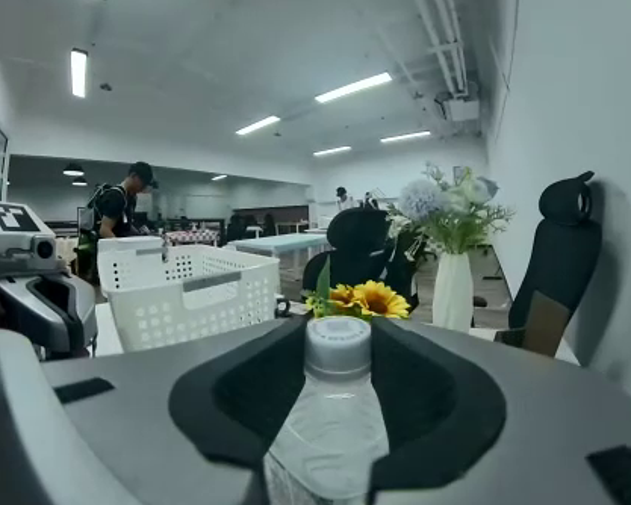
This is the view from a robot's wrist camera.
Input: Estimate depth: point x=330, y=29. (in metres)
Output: Its depth is about 2.26 m.
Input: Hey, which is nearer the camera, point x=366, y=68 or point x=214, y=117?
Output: Point x=366, y=68, by the look of it.
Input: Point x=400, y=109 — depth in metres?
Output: The depth is 4.39 m.
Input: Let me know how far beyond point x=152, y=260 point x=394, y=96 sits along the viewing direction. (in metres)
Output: Looks like 3.31 m.
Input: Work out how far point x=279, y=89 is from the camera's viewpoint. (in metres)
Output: Around 3.92 m.
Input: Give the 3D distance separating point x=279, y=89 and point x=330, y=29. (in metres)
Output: Straight line: 1.93 m.
